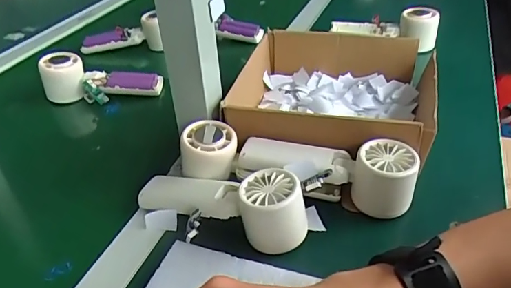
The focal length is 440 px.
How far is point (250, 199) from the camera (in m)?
0.380
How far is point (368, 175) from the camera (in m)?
0.396
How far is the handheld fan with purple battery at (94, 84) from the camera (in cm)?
62.7
